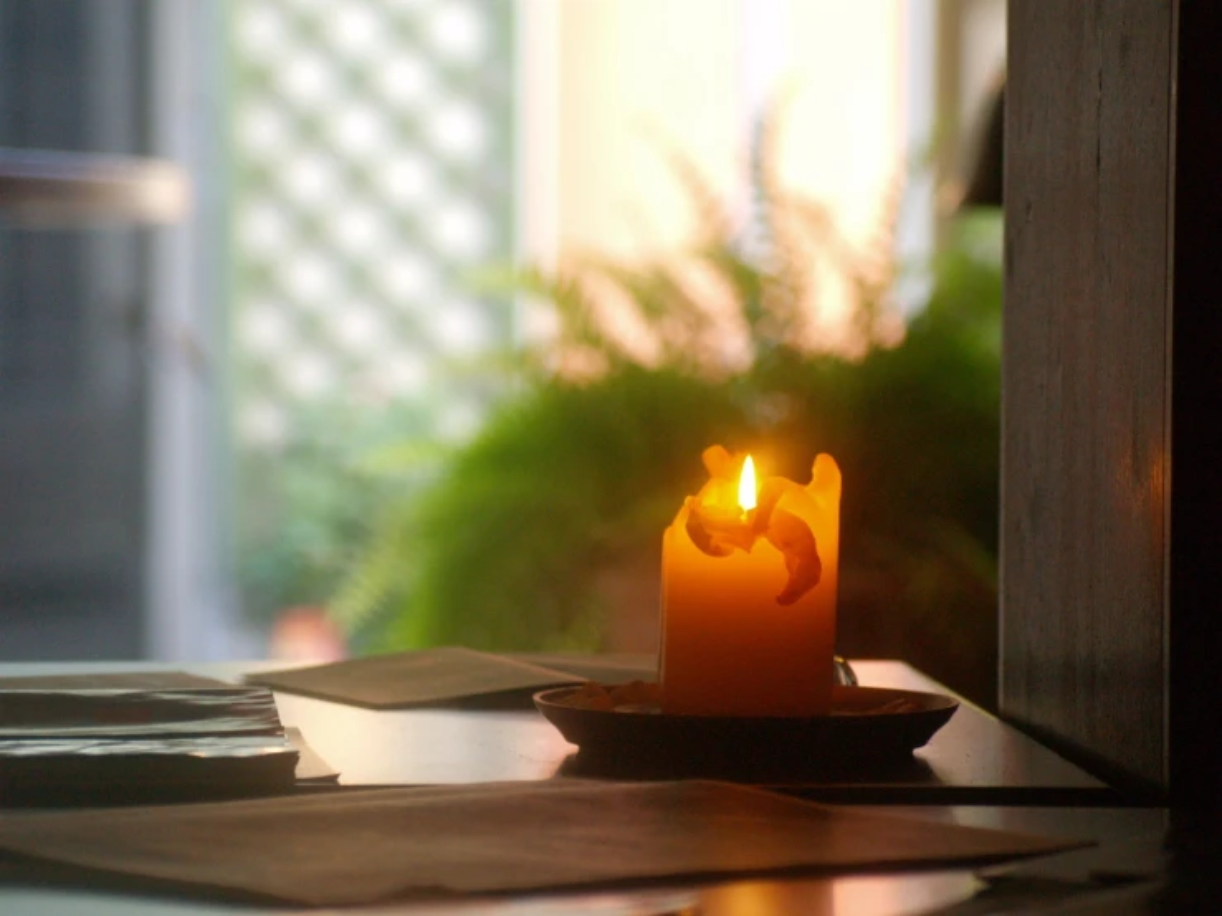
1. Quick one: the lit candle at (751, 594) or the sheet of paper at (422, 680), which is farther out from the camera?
the sheet of paper
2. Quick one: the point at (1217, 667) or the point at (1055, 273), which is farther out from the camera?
the point at (1055, 273)
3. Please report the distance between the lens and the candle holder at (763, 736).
111.9 centimetres
